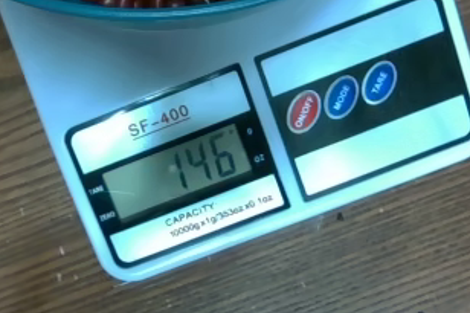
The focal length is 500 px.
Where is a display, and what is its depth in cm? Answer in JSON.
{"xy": [206, 161], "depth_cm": 18.1}
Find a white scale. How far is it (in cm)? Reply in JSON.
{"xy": [240, 122], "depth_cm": 17.9}
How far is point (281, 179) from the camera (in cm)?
18.2
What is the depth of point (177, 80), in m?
0.177
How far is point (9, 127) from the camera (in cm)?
20.2
